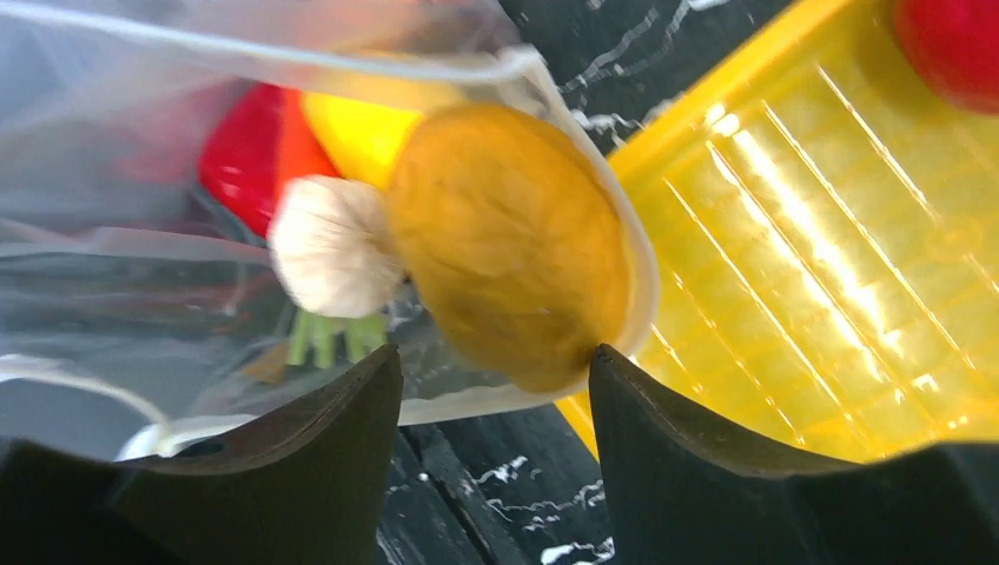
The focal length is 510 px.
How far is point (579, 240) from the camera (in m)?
0.135
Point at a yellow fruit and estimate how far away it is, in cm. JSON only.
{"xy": [504, 223], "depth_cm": 13.0}
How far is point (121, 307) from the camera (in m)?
0.267
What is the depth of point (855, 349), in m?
0.255
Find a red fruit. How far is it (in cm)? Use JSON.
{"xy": [945, 28], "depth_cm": 18.0}
